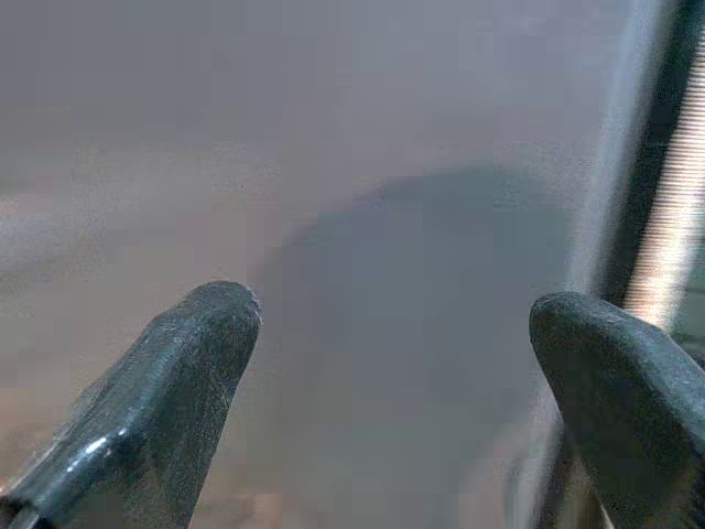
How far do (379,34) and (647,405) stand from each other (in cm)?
16.7

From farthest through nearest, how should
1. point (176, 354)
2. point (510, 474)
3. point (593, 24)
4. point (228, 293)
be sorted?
1. point (510, 474)
2. point (593, 24)
3. point (228, 293)
4. point (176, 354)

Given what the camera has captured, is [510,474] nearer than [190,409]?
No

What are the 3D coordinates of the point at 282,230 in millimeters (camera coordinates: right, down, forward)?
(-37, -17, 225)

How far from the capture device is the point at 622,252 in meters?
0.190

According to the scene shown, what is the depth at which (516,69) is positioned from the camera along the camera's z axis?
17.6cm

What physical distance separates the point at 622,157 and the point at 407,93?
9.0 centimetres

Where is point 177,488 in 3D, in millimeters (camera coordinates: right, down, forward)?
(-27, 34, 67)

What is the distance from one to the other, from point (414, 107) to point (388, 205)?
44 millimetres

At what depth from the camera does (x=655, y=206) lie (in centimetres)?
18.2

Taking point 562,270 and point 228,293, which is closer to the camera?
point 228,293

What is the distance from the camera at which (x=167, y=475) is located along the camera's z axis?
64 mm

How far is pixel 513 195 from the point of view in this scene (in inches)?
7.56

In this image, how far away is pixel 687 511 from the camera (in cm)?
5.9

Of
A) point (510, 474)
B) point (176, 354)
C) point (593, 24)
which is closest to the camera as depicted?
point (176, 354)

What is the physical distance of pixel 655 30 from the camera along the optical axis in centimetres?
16.1

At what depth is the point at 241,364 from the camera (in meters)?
0.091

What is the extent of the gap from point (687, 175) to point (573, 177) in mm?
43

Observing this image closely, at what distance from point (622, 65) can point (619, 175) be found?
41 mm

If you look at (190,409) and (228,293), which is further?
(228,293)

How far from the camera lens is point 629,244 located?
0.188 m

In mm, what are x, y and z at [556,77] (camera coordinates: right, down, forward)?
(77, -72, 173)
